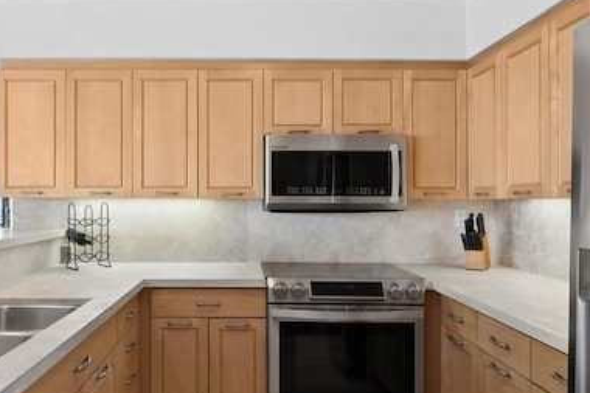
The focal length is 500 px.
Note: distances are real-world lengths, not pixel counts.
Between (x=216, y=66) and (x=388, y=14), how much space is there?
109cm

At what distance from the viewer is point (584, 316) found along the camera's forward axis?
129 centimetres

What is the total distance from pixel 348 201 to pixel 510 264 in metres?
1.10

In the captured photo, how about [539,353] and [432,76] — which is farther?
[432,76]

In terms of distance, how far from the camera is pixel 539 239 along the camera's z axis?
304 centimetres

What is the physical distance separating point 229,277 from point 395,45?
172cm

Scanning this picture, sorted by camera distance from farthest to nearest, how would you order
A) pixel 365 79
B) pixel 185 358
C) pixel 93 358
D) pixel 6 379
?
pixel 365 79 > pixel 185 358 > pixel 93 358 > pixel 6 379

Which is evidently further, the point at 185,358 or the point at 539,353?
the point at 185,358

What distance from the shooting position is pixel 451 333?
2.65 metres

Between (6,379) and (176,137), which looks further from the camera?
(176,137)

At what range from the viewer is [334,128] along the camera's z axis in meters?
3.14

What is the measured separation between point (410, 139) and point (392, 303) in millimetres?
1053

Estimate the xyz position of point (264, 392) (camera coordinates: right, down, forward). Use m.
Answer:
(-0.17, 1.05, 2.71)

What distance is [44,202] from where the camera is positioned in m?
3.16

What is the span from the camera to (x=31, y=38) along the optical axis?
2861 mm

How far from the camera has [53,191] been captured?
290 centimetres

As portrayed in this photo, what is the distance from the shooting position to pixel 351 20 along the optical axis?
3153 mm

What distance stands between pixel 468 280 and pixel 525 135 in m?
0.78

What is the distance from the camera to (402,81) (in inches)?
127

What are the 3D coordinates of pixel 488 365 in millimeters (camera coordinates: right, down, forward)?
(780, 701, 2228)

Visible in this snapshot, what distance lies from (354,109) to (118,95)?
1447 millimetres

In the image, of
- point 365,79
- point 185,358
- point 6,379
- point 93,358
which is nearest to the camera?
point 6,379

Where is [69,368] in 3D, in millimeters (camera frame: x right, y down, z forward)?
(-703, 537, 1472)
